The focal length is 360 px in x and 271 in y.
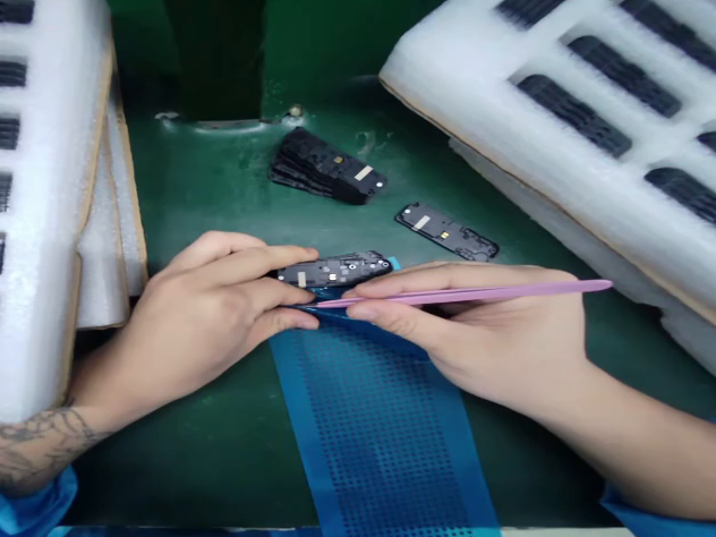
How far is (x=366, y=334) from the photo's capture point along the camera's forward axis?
24.3 centimetres

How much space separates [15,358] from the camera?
0.342 ft

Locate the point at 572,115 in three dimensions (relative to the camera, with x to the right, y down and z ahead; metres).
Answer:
(0.097, -0.096, 0.232)

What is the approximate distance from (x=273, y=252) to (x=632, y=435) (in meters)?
0.209

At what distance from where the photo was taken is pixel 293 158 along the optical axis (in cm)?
23.0

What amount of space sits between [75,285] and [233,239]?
0.293 feet

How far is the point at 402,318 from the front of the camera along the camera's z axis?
192 mm

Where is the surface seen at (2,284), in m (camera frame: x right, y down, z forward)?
(-0.138, 0.005, 0.107)

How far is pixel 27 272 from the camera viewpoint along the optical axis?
111 millimetres

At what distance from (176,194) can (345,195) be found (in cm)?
10.8

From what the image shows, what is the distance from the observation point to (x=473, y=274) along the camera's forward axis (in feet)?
0.627

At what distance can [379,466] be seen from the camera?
0.754 ft

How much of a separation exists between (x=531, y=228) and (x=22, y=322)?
29.9 cm

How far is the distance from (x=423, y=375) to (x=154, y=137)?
0.270 meters

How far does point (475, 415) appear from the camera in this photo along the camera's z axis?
25.0 centimetres

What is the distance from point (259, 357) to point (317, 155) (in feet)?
0.552

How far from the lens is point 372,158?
0.855ft

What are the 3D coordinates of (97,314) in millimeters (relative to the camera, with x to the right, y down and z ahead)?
(-125, 28, 145)
